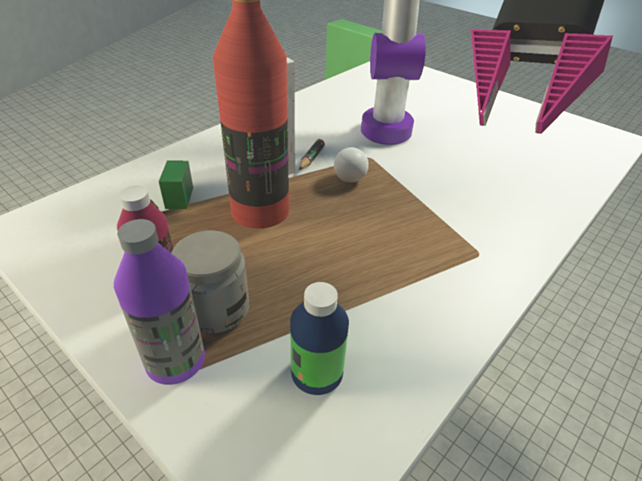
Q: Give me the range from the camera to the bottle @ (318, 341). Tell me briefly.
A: About 42.0 cm from the camera.
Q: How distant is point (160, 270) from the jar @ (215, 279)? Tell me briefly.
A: 8.4 cm
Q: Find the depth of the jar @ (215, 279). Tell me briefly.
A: It's 47.5 cm away.
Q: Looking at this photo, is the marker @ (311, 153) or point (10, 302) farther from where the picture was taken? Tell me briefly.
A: My answer is point (10, 302).
